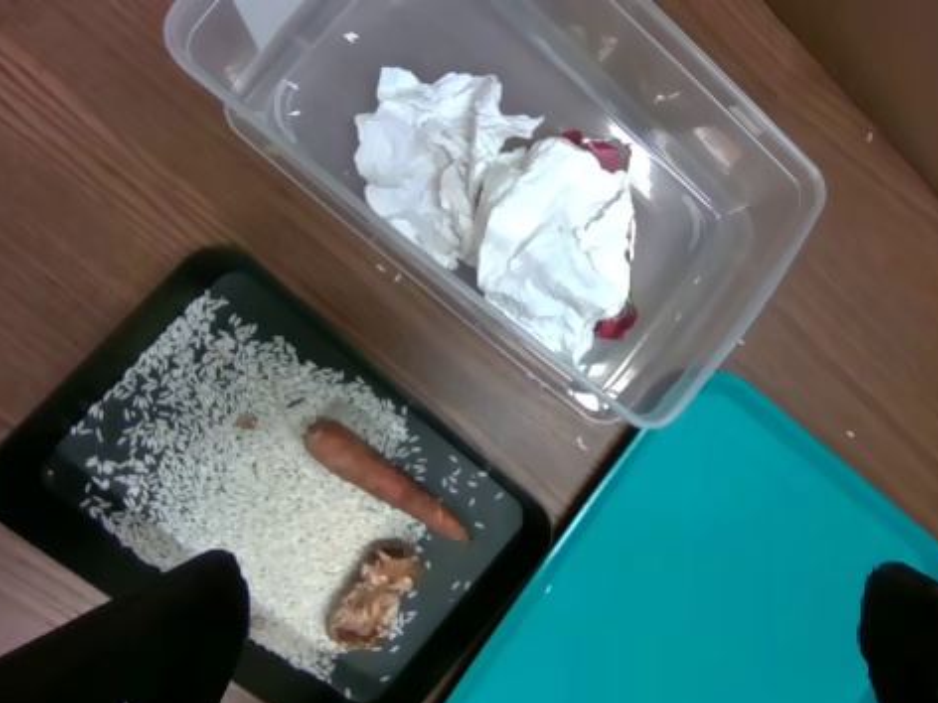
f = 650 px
> What's the along-axis gap between the gripper tips and the black tray seen at <30, 475>? Reply in plain English.
It's 8.8 inches.
> How much up-down offset separates the bare teal tray seen at <684, 614> from the TCP's approach line in the tool frame? Reply in plain English.
Should be 11.8 inches down.
> Where is the carrot stick seen at <340, 449> left-right relative to the gripper fingers, and how far? Reply in plain English.
About 5.1 inches left, I think.
